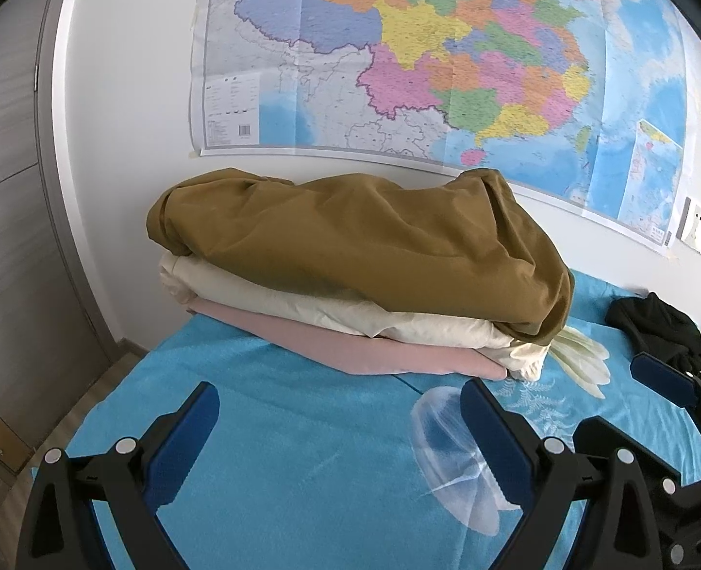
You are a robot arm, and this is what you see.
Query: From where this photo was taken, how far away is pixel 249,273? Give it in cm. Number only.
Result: 25.3
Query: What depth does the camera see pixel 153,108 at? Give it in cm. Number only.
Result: 51.8
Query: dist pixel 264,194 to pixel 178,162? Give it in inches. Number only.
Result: 17.6
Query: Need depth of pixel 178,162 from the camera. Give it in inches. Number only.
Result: 22.9
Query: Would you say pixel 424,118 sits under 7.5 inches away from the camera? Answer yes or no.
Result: No
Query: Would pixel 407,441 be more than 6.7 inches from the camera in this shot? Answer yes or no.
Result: Yes
